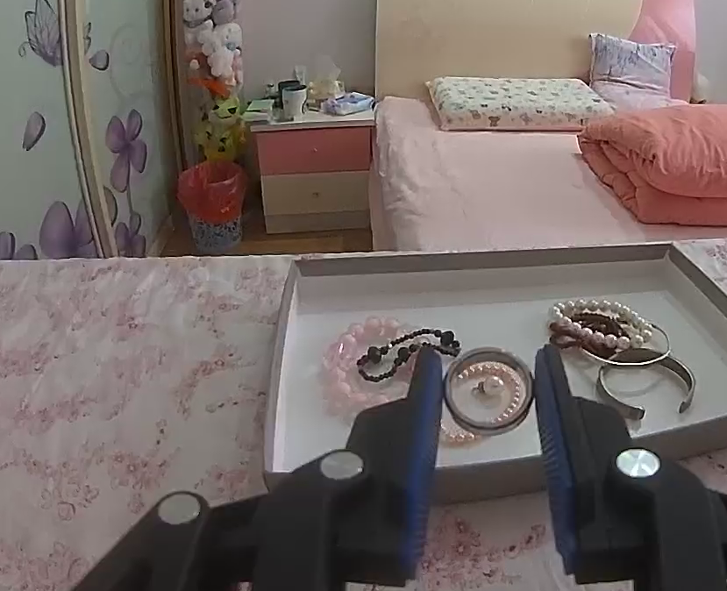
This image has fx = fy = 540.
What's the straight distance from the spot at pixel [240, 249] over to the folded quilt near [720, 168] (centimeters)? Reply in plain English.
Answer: The spot at pixel [240, 249] and the folded quilt near [720, 168] sit about 164.4 centimeters from each other.
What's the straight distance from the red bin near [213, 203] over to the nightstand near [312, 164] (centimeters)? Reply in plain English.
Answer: The red bin near [213, 203] and the nightstand near [312, 164] sit about 40.1 centimeters from each other.
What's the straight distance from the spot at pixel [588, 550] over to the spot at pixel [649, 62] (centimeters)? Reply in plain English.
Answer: The spot at pixel [588, 550] and the spot at pixel [649, 62] sit about 239.4 centimeters from each other.
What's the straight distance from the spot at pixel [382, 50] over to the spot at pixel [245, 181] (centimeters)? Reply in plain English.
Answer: The spot at pixel [382, 50] and the spot at pixel [245, 181] sit about 75.4 centimeters from each other.
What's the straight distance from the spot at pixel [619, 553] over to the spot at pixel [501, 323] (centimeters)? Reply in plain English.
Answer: The spot at pixel [619, 553] and the spot at pixel [501, 323] sit about 33.0 centimeters from each other.
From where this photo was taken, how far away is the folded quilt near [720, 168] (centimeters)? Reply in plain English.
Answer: The camera sees the folded quilt near [720, 168] at a depth of 104.4 centimeters.
